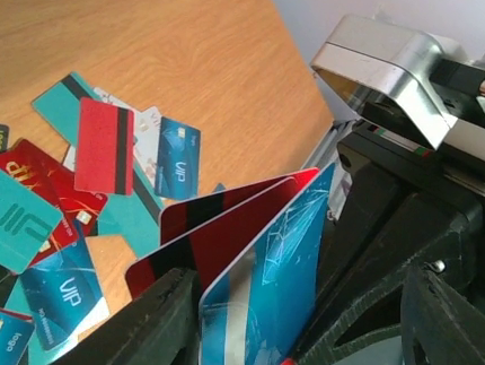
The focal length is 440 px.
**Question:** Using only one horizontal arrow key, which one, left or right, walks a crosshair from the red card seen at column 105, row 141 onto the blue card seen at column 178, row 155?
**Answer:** right

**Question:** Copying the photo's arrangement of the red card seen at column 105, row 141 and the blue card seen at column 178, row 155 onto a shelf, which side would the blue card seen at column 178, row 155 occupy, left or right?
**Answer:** right

